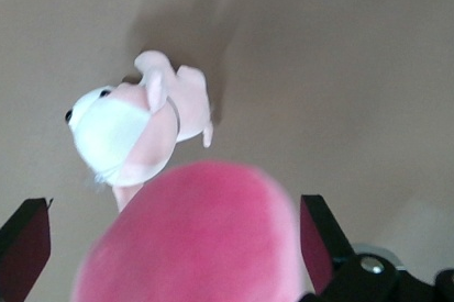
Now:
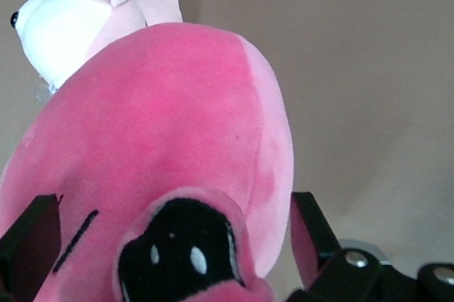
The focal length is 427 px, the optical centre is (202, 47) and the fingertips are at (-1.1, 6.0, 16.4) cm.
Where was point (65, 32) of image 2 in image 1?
[111, 135]
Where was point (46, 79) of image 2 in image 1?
[94, 170]
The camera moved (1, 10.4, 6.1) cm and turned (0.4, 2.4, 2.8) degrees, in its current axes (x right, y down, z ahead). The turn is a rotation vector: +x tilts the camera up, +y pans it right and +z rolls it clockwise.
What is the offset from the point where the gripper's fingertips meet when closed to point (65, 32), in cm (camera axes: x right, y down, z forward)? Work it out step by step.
Match in image 1: (111, 135)
Lens distortion: small
Corrected for the turn = (111, 135) rotated by (-0.4, -2.4, -2.8) degrees = (97, 144)
Shift in y = 144 − 32 = 112 px
Pixels from centre = 144 − 47 = 97 px
Depth = (focal length × move down − pixels from centre × move ahead) ÷ shift = (427 × 10.4 − 97 × 6.1) ÷ 112 = (4440.8 − 591.7) ÷ 112 = 3849.1 ÷ 112 = 34.4 cm
Right of the camera = (x − centre x) × depth ÷ focal length = (65 − 202) × 34.4 ÷ 427 = -11.0 cm
Down from the camera = (y − centre y) × depth ÷ focal length = (32 − 47) × 34.4 ÷ 427 = -1.2 cm
Offset = (right, down, depth) − fingertips = (-11.0, -1.2, 34.4) − (-1.1, 6.0, 16.4) = (-9.9, -7.2, 18.0) cm
Would the fingertips close on that exact spot? no
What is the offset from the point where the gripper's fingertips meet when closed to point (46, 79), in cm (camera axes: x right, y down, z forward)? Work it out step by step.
Match in image 1: (94, 170)
Lens distortion: small
Corrected for the turn = (94, 170) rotated by (-0.4, -2.4, -2.8) degrees = (81, 180)
Shift in y = 180 − 79 = 101 px
Pixels from centre = 180 − 47 = 133 px
Depth = (focal length × move down − pixels from centre × move ahead) ÷ shift = (427 × 10.4 − 133 × 6.1) ÷ 101 = (4440.8 − 811.3) ÷ 101 = 3629.5 ÷ 101 = 35.9 cm
Right of the camera = (x − centre x) × depth ÷ focal length = (46 − 202) × 35.9 ÷ 427 = -13.1 cm
Down from the camera = (y − centre y) × depth ÷ focal length = (79 − 47) × 35.9 ÷ 427 = 2.7 cm
Offset = (right, down, depth) − fingertips = (-13.1, 2.7, 35.9) − (-1.1, 6.0, 16.4) = (-12.0, -3.3, 19.5) cm
Would the fingertips close on that exact spot? no
